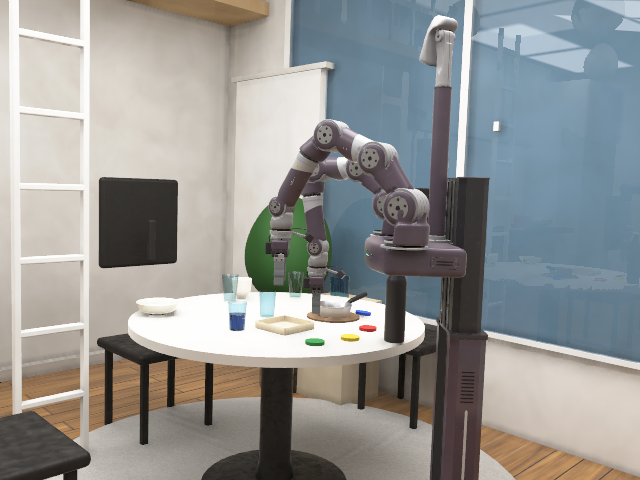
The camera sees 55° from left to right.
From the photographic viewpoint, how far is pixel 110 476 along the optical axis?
8.795 ft

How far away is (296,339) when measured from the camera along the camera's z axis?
225.0cm

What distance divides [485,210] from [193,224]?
138.19 inches

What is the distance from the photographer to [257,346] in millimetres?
2133

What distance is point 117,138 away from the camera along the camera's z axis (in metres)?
4.42

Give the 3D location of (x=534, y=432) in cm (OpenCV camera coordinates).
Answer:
(114.1, 102.4, 326.4)

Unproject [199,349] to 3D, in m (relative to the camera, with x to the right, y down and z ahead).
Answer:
(-0.408, 0.371, 2.076)

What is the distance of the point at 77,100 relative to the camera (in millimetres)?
4197

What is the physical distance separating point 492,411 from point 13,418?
96.05 inches

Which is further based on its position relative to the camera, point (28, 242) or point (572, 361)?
point (28, 242)

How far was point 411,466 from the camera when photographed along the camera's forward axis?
113.26 inches

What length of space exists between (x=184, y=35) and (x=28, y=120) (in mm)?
1387

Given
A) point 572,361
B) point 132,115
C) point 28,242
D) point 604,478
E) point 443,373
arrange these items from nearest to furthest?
1. point 443,373
2. point 604,478
3. point 572,361
4. point 28,242
5. point 132,115

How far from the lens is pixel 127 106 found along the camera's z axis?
445.6 cm

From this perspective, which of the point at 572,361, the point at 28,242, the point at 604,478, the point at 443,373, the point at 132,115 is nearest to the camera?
the point at 443,373

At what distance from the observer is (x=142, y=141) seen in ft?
14.97

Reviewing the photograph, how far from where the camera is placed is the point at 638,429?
2893mm

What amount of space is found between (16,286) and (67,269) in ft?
5.55

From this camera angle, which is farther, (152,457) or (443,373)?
(152,457)

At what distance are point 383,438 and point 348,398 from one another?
0.54 m

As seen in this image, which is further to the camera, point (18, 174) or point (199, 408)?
point (199, 408)

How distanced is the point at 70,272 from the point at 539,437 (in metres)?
3.18

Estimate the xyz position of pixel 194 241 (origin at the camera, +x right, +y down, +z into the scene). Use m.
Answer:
(-1.014, 0.012, 4.955)
